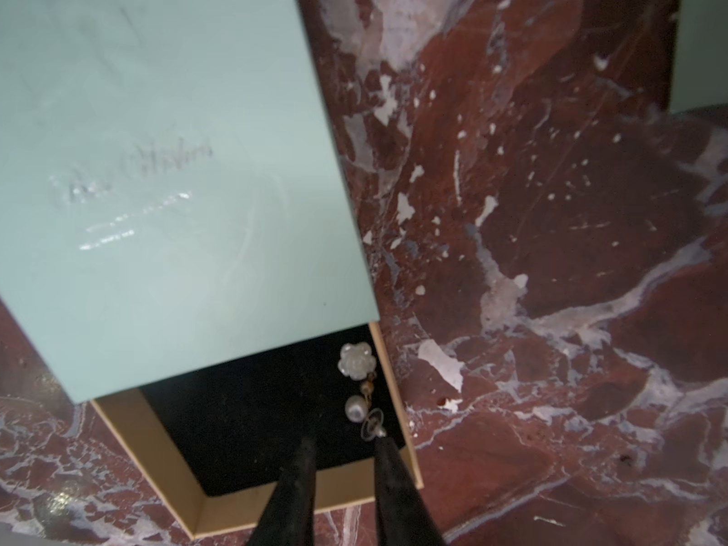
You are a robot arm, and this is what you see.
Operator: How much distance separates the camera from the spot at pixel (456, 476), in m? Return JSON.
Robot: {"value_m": 0.15}
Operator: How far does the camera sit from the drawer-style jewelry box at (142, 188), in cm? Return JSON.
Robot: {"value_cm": 7}
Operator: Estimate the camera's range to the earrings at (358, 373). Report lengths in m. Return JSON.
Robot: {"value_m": 0.10}
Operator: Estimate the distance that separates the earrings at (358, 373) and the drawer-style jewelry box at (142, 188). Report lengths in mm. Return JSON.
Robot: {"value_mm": 75}
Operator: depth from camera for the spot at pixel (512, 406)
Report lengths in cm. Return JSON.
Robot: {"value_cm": 14}
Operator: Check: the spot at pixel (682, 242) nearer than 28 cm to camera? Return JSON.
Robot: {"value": true}
